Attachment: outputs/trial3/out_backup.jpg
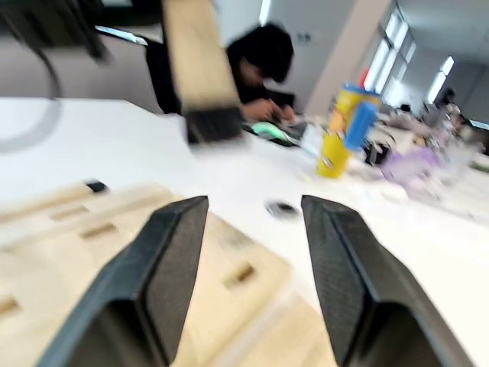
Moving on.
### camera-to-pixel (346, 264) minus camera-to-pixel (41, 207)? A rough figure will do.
-172 millimeters

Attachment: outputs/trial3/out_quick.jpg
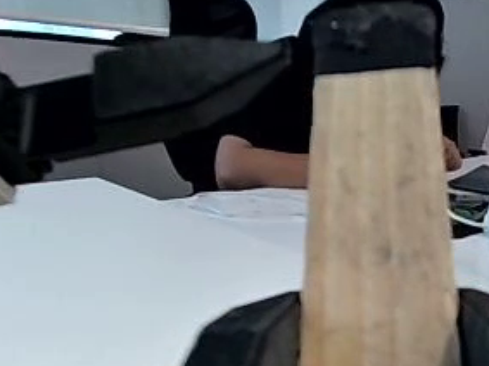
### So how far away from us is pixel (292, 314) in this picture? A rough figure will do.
85 millimeters

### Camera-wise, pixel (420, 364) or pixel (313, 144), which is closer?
pixel (420, 364)

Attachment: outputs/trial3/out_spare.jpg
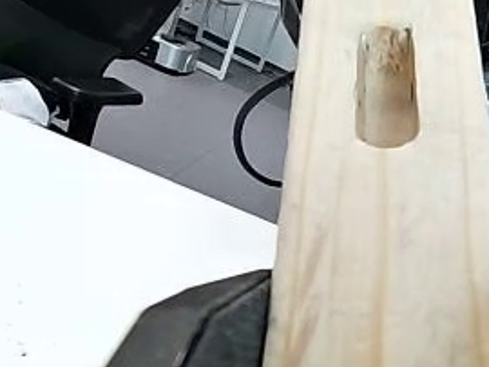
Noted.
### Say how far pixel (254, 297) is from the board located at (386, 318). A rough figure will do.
20 millimeters

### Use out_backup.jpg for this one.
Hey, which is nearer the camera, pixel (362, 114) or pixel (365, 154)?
pixel (362, 114)

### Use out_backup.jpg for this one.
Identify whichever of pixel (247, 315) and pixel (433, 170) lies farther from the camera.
pixel (433, 170)

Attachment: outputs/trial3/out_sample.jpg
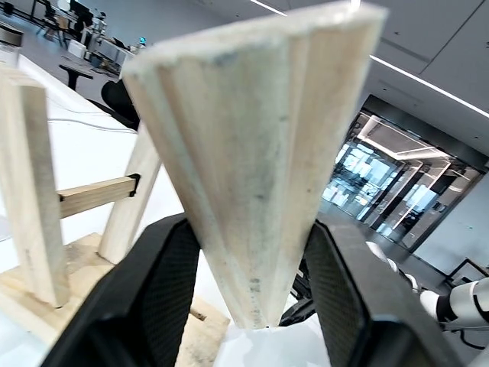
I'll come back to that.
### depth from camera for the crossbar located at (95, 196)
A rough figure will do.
229 millimeters

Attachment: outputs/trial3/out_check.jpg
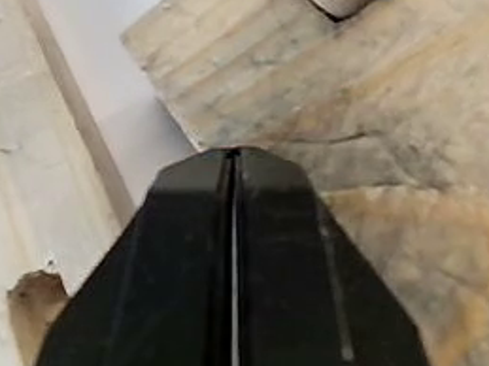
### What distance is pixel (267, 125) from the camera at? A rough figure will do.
108 millimeters

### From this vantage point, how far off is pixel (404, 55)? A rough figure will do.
103 millimeters

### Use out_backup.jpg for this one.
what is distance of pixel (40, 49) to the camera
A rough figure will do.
143 millimeters

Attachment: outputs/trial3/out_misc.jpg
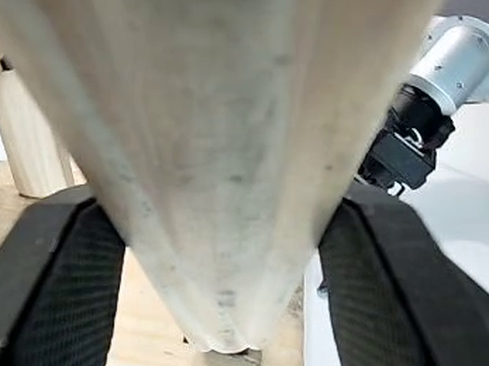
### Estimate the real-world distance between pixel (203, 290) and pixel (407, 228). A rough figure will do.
48 millimeters

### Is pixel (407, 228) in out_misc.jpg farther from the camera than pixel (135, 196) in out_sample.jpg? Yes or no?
no

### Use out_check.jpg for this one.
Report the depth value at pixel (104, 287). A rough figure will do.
66 millimeters

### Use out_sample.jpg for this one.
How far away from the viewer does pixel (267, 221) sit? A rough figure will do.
71 millimeters

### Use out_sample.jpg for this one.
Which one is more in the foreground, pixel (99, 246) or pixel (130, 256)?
pixel (130, 256)

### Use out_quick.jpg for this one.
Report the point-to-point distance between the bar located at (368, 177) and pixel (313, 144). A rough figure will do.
15 millimeters

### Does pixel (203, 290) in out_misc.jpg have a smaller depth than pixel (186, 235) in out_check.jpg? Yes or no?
no

